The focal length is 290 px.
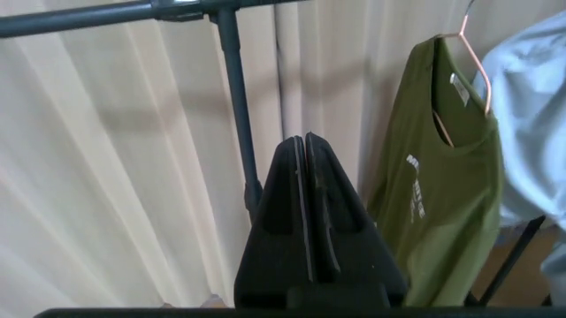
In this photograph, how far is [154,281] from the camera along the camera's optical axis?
1.023 m

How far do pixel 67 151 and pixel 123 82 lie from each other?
9.08 inches

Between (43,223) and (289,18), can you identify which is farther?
(43,223)

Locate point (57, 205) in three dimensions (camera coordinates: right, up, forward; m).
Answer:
(-0.544, -0.116, 0.700)

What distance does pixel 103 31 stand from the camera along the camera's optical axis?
1.688 feet

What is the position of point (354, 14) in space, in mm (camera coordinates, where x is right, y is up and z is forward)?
(153, 298, 596)

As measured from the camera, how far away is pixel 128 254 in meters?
0.908

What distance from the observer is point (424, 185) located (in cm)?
52.8

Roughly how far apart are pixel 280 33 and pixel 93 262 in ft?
2.732

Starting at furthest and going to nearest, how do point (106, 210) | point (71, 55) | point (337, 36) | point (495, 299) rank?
1. point (495, 299)
2. point (106, 210)
3. point (337, 36)
4. point (71, 55)

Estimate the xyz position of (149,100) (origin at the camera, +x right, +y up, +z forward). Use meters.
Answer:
(-0.286, 0.127, 0.628)

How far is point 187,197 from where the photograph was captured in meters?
0.811

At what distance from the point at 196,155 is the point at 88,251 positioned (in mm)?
466

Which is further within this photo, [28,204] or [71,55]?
[28,204]

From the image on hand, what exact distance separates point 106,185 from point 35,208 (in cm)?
16.1

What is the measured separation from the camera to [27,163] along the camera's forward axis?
0.619m

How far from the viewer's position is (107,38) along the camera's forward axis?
0.524 meters

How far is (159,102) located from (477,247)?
2.136ft

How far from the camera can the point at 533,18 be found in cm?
67.6

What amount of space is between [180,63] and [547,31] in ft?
2.159

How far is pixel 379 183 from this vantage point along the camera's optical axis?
28.39 inches

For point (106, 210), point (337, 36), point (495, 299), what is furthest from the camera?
point (495, 299)
